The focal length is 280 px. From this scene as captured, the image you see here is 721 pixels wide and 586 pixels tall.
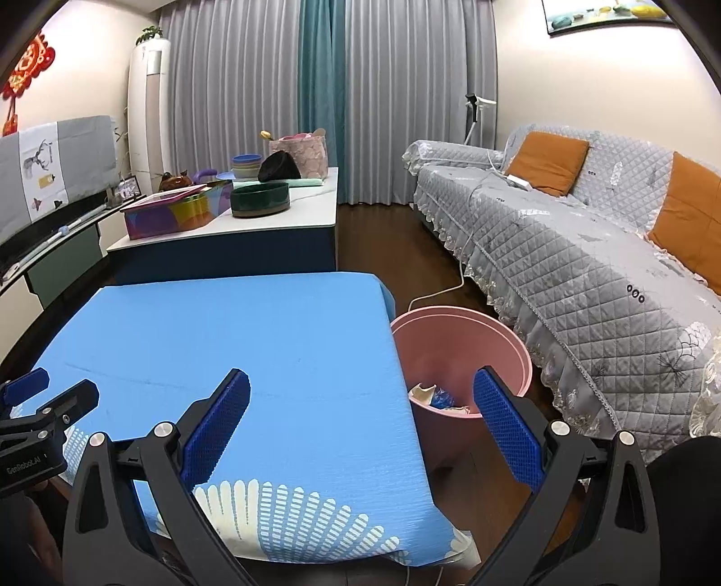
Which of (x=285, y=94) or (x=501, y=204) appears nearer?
(x=501, y=204)

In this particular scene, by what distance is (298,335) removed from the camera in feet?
1.265

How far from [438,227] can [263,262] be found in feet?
3.533

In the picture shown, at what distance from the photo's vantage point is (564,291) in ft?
1.684

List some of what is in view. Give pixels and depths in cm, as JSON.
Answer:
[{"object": "bin", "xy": [455, 343], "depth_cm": 51.9}, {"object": "trash", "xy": [440, 399], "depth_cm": 51.9}]

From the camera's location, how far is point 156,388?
0.916ft

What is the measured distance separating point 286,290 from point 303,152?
2.226 feet

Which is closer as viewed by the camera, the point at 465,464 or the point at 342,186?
the point at 465,464

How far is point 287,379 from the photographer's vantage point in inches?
12.40

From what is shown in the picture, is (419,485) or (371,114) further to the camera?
(371,114)

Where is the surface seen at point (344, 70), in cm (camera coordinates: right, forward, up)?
(-12.8, 168.5, 181.2)

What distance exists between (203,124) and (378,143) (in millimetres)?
1538

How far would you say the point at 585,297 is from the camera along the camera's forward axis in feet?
1.454

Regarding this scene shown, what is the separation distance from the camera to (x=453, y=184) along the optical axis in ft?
3.732

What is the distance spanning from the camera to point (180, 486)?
4.3 centimetres

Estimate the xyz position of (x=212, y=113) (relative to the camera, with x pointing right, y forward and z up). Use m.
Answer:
(-1.257, 1.732, 1.551)

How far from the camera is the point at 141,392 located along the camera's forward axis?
10.56 inches

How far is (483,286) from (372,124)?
1.741 m
